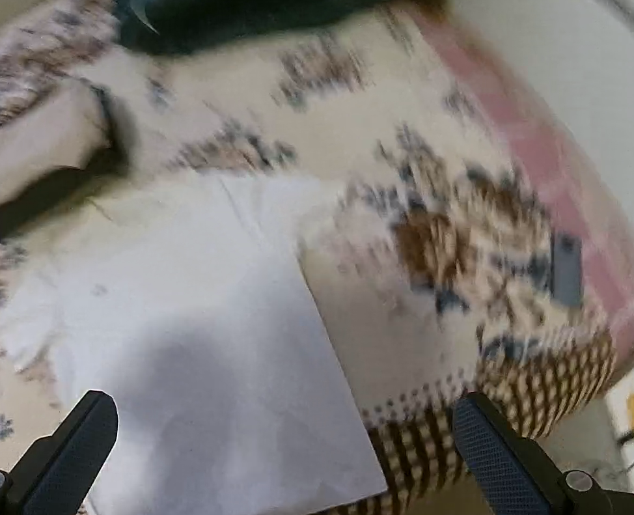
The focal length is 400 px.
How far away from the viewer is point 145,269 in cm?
61.6

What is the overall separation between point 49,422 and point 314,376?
0.449m

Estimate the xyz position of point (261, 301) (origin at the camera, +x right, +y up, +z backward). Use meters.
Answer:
(-0.082, -0.066, -0.596)

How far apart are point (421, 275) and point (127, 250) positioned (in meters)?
0.485

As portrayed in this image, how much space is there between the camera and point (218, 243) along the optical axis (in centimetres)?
63.3

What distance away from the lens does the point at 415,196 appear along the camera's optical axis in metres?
0.664

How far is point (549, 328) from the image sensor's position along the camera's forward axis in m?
0.575

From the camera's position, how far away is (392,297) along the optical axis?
0.599 metres

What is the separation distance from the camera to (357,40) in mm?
834

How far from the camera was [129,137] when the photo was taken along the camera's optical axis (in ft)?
2.383

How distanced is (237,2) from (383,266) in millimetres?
693

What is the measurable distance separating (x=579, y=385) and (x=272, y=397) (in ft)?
1.656

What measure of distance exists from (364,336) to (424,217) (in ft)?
0.734

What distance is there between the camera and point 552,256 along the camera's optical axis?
0.622 m

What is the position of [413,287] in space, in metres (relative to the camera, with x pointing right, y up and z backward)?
(0.149, -0.045, -0.604)

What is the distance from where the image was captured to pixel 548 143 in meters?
0.713

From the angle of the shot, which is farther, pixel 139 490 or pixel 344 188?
pixel 344 188

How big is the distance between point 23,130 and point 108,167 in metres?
0.210

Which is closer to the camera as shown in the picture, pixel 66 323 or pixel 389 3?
pixel 66 323

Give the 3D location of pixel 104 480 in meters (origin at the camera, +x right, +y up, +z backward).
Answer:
(-0.322, -0.341, -0.482)

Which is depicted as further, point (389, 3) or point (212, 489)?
point (389, 3)
